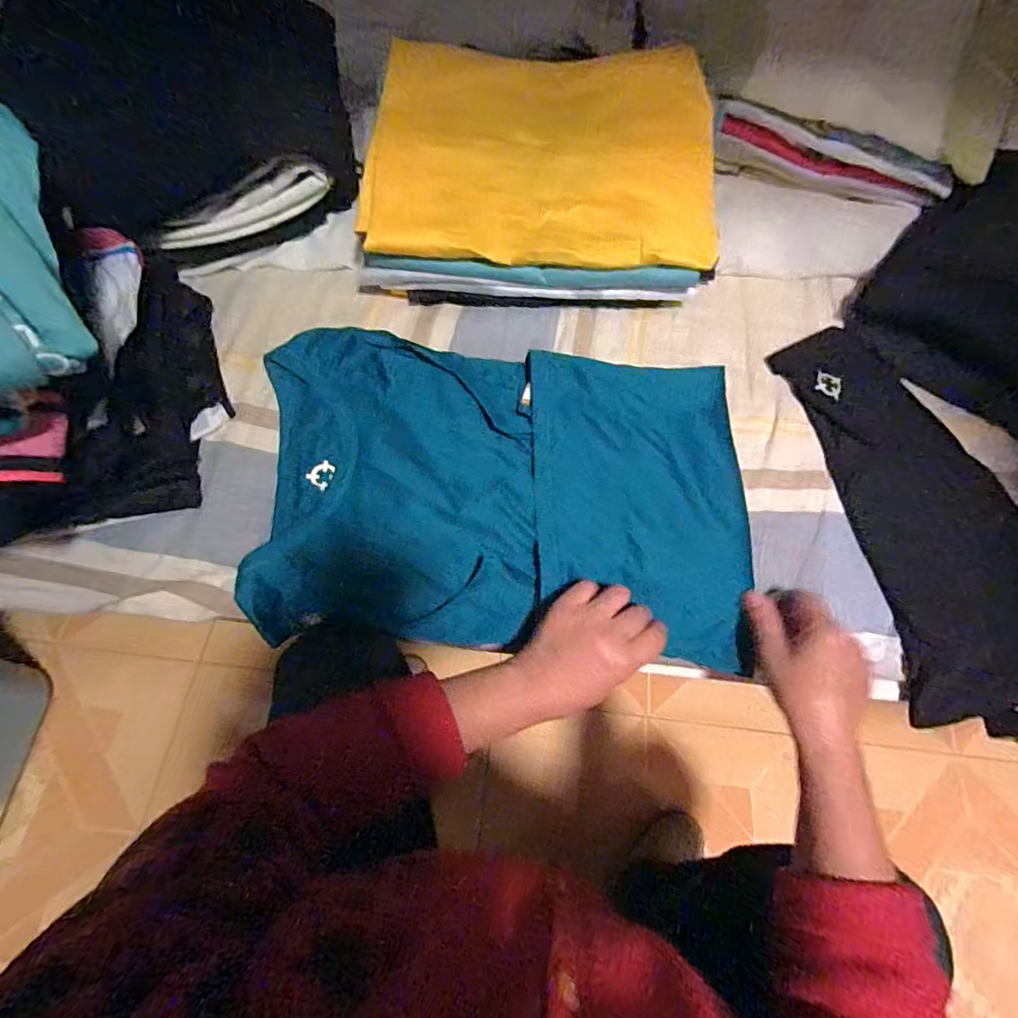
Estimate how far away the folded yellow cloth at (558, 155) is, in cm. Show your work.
Edges: (367, 151), (714, 160)
True size ≈ 34.6 cm
Apparent size = √((714 − 367)² + (160 − 151)²) = 347 px
Focal length ≈ 510 px
Depth = focal length × true size ÷ apparent size = 510 × 34.6 ÷ 347 = 50.9 cm
